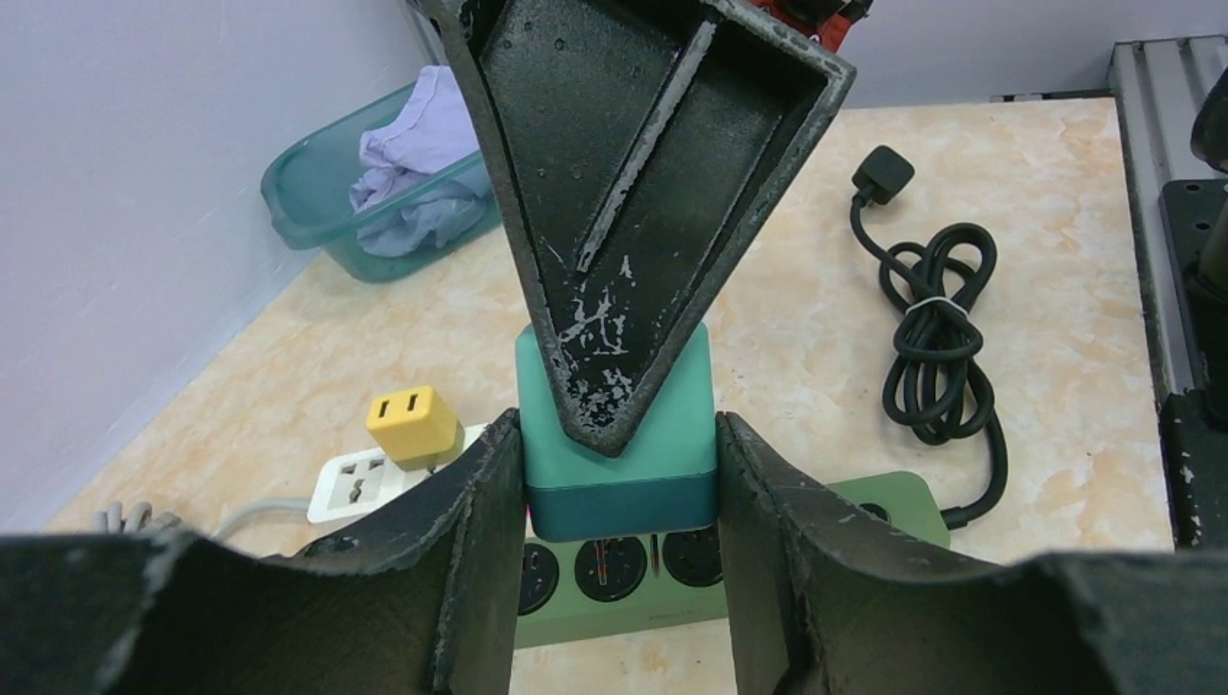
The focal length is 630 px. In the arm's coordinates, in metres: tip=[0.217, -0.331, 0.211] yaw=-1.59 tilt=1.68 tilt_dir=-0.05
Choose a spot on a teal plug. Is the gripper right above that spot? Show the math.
Teal plug: at (637, 493)
Where the gripper would land: (624, 428)
Offset right in the picture ~ 0.004 m
Offset up in the picture ~ -0.022 m
Picture right, in the arm's axes = (cos(yaw), sin(yaw)) = (cos(-1.59), sin(-1.59)) = (-0.019, -1.000)
Picture up, in the arm's axes = (-sin(yaw), cos(yaw)) = (1.000, -0.019)
Move = offset right * picture right + offset up * picture up = 0.004 * (-0.019, -1.000) + (-0.022) * (1.000, -0.019) = (-0.022, -0.004) m
Target = tip + move = (0.217, -0.331) + (-0.022, -0.004) = (0.195, -0.335) m
Length of the move = sqrt((-0.022)**2 + (-0.004)**2) = 0.022 m
Lined up (within 0.02 m)? 0.022 >= 0.02, so no
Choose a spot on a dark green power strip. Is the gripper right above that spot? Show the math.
Dark green power strip: at (662, 604)
Where the gripper would land: (624, 428)
Offset right in the picture ~ -0.032 m (as if seen from straight overhead; perspective puts the point's pixel right of the landing spot)
Offset up in the picture ~ 0.034 m (as if seen from straight overhead; perspective puts the point's pixel below the landing spot)
Picture right, in the arm's axes = (cos(yaw), sin(yaw)) = (cos(-1.59), sin(-1.59)) = (-0.019, -1.000)
Picture up, in the arm's axes = (-sin(yaw), cos(yaw)) = (1.000, -0.019)
Move = offset right * picture right + offset up * picture up = -0.032 * (-0.019, -1.000) + 0.034 * (1.000, -0.019) = (0.035, 0.031) m
Target = tip + move = (0.217, -0.331) + (0.035, 0.031) = (0.252, -0.300) m
Length of the move = sqrt(0.035**2 + 0.031**2) = 0.047 m
Lined up (within 0.02 m)? 0.047 >= 0.02, so no
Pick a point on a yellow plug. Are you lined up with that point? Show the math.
Yellow plug: at (416, 427)
Where the gripper would land: (624, 428)
Offset right in the picture ~ -0.157 m
Offset up in the picture ~ 0.129 m
Picture right, in the arm's axes = (cos(yaw), sin(yaw)) = (cos(-1.59), sin(-1.59)) = (-0.019, -1.000)
Picture up, in the arm's axes = (-sin(yaw), cos(yaw)) = (1.000, -0.019)
Move = offset right * picture right + offset up * picture up = -0.157 * (-0.019, -1.000) + 0.129 * (1.000, -0.019) = (0.132, 0.155) m
Target = tip + move = (0.217, -0.331) + (0.132, 0.155) = (0.349, -0.176) m
Length of the move = sqrt(0.132**2 + 0.155**2) = 0.204 m
Lined up (within 0.02 m)? 0.204 >= 0.02, so no
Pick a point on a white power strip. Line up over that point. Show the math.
White power strip: at (364, 481)
Where the gripper would land: (624, 428)
Offset right in the picture ~ -0.212 m
Offset up in the picture ~ 0.127 m (as if seen from straight overhead; perspective puts the point's pixel below the landing spot)
Picture right, in the arm's axes = (cos(yaw), sin(yaw)) = (cos(-1.59), sin(-1.59)) = (-0.019, -1.000)
Picture up, in the arm's axes = (-sin(yaw), cos(yaw)) = (1.000, -0.019)
Move = offset right * picture right + offset up * picture up = -0.212 * (-0.019, -1.000) + 0.127 * (1.000, -0.019) = (0.131, 0.210) m
Target = tip + move = (0.217, -0.331) + (0.131, 0.210) = (0.348, -0.121) m
Length of the move = sqrt(0.131**2 + 0.210**2) = 0.248 m
Already lined up (within 0.02 m)? 0.248 >= 0.02, so no
